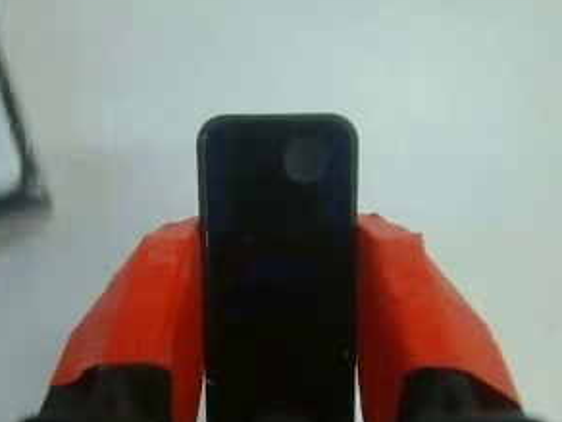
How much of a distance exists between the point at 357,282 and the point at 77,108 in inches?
4.19

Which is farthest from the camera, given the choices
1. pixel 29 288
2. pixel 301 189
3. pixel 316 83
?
pixel 316 83

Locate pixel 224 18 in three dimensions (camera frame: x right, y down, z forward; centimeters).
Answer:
(-1.8, -6.0, 18.9)

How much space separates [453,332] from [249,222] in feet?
0.151

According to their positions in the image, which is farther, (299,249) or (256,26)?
(256,26)

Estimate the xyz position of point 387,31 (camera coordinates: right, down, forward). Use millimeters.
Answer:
(35, -58, 199)

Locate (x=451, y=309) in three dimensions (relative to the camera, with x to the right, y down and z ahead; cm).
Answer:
(2.6, 1.5, 8.6)

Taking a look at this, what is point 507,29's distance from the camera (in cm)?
20.8

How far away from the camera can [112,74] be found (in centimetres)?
17.8

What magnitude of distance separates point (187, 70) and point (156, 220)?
4.8 cm

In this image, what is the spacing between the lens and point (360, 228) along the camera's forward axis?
0.377ft

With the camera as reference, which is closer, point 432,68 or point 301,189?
point 301,189

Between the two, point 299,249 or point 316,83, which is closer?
point 299,249

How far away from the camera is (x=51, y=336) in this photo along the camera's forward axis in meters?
0.158

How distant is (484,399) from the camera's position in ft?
0.233

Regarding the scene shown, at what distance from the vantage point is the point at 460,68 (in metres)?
0.201

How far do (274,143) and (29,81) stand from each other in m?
0.098

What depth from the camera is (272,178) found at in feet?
0.364

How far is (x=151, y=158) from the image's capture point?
0.572 ft

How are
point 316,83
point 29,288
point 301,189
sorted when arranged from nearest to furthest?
point 301,189 → point 29,288 → point 316,83

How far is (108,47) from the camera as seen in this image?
179 mm

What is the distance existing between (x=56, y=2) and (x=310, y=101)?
81mm
